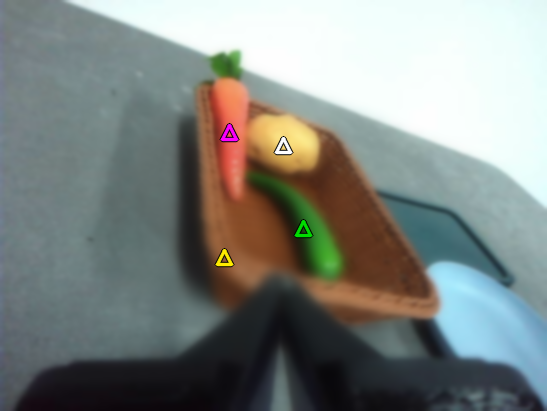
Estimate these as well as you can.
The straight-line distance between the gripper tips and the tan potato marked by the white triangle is 0.31 metres.
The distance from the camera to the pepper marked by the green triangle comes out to 0.34 metres.
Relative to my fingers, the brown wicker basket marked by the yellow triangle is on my left.
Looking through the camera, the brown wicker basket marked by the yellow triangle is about 0.23 metres away.
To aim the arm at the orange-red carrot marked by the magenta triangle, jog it 0.05 metres to the left and 0.00 metres up.
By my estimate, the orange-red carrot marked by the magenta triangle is 0.39 metres from the camera.
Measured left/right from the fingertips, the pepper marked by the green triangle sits 0.02 metres to the right.
